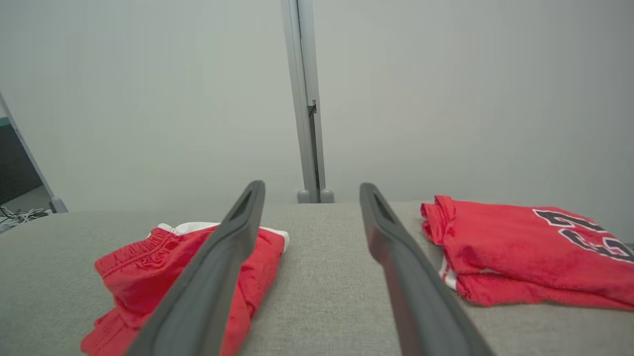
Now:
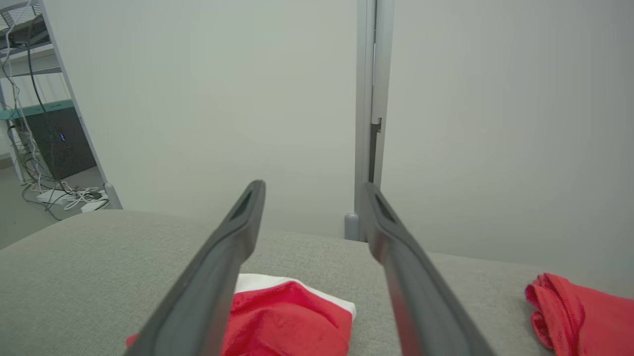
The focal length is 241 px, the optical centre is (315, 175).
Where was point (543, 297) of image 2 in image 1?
[428, 209]
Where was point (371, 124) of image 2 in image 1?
[308, 107]
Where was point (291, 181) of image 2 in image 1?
[244, 168]
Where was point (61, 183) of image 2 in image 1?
[1, 208]
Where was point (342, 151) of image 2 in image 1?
[286, 134]
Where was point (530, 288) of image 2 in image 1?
[422, 205]
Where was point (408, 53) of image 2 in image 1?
[329, 42]
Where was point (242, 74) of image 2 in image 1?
[184, 71]
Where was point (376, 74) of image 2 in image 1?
[305, 62]
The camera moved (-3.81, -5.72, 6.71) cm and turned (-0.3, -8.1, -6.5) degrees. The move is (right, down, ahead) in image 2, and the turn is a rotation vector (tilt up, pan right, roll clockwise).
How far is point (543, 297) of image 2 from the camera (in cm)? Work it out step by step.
In image 1: (428, 209)
Lens distortion: too large to triangulate
Depth: about 22.2 cm
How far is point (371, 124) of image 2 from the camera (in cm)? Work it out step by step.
In image 1: (308, 107)
Lens distortion: small
Without the rotation = (308, 107) rotated by (0.3, 8.1, 6.5) degrees = (350, 107)
Disparity in x = 350 - 371 = -21 px
Pixels from centre = 350 - 315 = 35 px
Depth = (focal length * move right - pixels from centre * move ahead) / disparity = (241 * (-3.81) - 35 * 6.71) / (-21) = (-918.21 - 234.85) / (-21) = -1153.06 / (-21) = 54.9 cm
